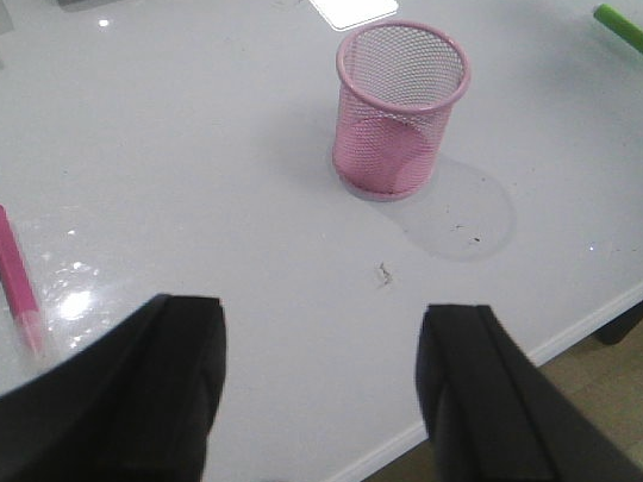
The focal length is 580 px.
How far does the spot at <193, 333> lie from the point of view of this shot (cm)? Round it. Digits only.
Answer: 10
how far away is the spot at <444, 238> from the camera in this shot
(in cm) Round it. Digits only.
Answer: 43
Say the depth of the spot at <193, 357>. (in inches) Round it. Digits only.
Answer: 4
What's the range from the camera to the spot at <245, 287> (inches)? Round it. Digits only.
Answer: 16
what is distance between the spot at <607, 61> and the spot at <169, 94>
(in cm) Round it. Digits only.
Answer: 40
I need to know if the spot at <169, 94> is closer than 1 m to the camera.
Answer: Yes.
